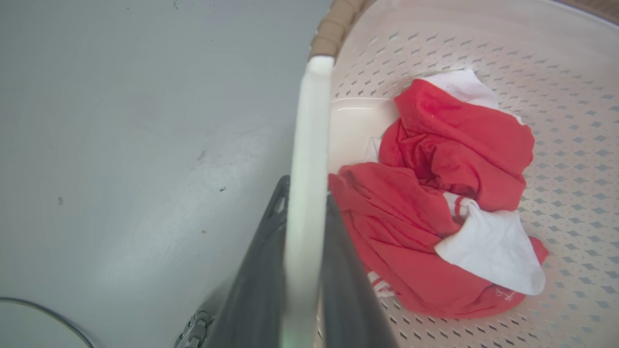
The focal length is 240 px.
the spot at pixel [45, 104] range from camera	30.4 centimetres
